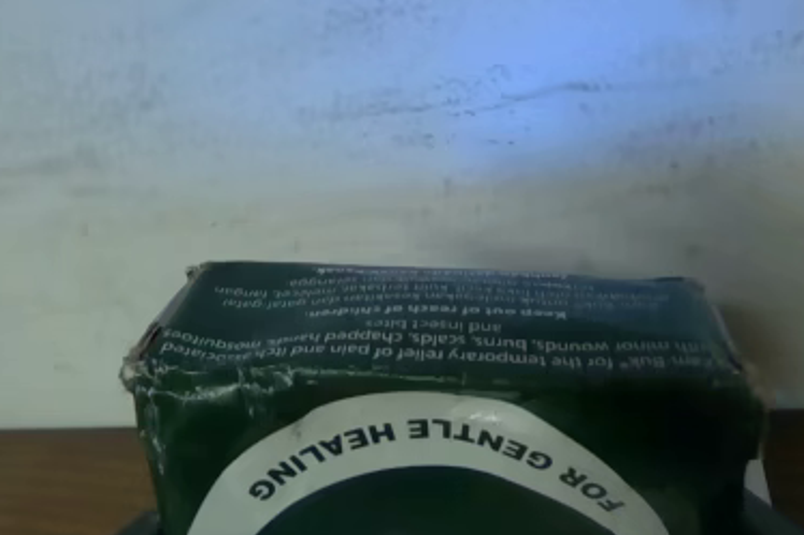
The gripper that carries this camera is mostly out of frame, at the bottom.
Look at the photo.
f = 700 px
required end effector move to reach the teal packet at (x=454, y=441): Right 0.3 cm / up 2.9 cm / back 1.8 cm
